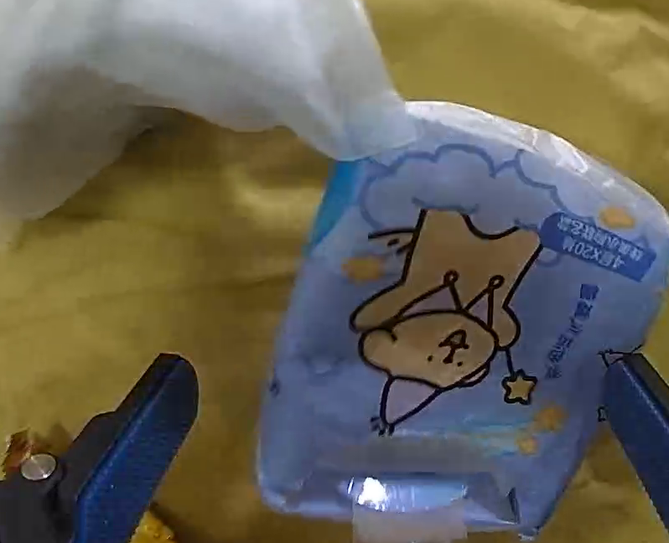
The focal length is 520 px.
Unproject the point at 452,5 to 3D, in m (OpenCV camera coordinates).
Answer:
(0.022, -0.052, 0.090)

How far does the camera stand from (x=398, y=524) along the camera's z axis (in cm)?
9.5

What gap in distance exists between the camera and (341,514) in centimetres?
9.7

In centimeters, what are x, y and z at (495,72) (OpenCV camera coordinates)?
(3.2, -3.9, 9.3)

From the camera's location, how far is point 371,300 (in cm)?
8.7

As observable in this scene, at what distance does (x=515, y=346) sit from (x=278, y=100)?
0.059 meters

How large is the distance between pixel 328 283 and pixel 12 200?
2.80 inches

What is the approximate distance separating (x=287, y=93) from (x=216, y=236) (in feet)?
0.153

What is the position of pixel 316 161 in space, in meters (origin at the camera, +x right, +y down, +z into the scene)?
(-0.004, -0.022, 0.103)

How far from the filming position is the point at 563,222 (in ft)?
0.266

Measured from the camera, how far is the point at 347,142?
79 mm

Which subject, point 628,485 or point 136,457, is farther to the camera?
point 628,485

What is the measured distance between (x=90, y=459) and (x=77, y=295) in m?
0.054

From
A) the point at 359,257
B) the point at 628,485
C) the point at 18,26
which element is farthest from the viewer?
the point at 628,485

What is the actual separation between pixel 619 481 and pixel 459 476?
0.063 meters

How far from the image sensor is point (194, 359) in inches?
4.75

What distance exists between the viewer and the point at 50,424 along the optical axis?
0.132 m

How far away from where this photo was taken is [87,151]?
96mm

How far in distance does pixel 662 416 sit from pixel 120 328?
12.0cm

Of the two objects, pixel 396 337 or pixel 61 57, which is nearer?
pixel 61 57

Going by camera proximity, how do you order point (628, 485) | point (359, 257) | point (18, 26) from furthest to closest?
point (628, 485)
point (359, 257)
point (18, 26)

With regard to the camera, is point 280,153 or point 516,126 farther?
point 280,153

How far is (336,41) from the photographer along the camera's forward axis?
0.232ft
